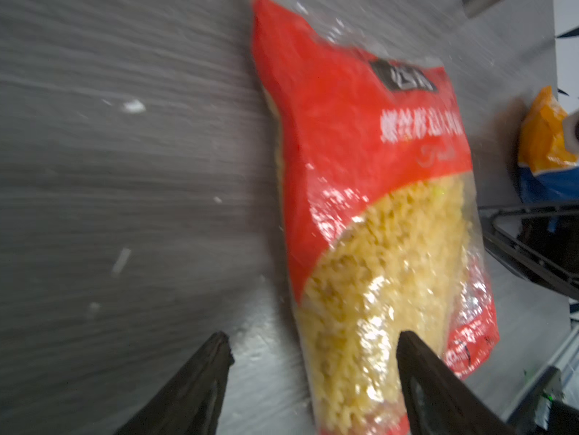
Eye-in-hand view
Give the distance from the end effector fingertips to the red bag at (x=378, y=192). (in m) Leave out the unit. -> 0.071
